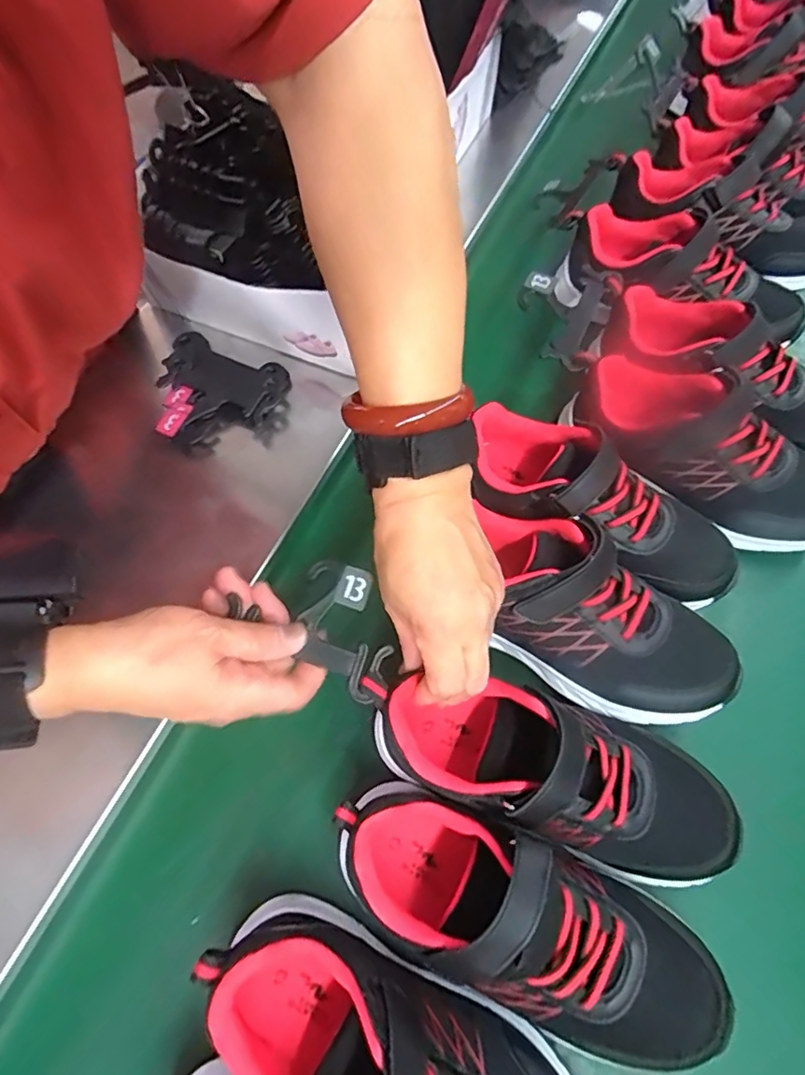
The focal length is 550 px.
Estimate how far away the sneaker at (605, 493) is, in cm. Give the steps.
Opposite edges: (477, 437), (738, 565)
Real span across the line of sight ≈ 20.1 cm
Apparent span = √((738 - 477)² + (565 - 437)²) = 291 px
Distance from the camera = focal length · real span / apparent span = 550 · 20.1 / 291 = 38.0 cm
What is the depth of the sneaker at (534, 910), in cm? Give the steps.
Opposite edges: (334, 816), (731, 1031)
Real span across the line of sight ≈ 24.0 cm
Apparent span = √((731 - 334)² + (1031 - 816)²) = 451 px
Distance from the camera = focal length · real span / apparent span = 550 · 24.0 / 451 = 29.3 cm
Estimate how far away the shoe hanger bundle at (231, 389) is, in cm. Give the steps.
Opposite edges: (156, 385), (291, 385)
Real span across the line of sight ≈ 11.2 cm
Apparent span = 291 - 156 = 135 px
Distance from the camera = focal length · real span / apparent span = 550 · 11.2 / 135 = 45.6 cm
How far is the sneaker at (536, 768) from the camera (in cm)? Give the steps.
Opposite edges: (386, 690), (740, 849)
Real span across the line of sight ≈ 21.9 cm
Apparent span = √((740 - 386)² + (849 - 690)²) = 388 px
Distance from the camera = focal length · real span / apparent span = 550 · 21.9 / 388 = 31.0 cm
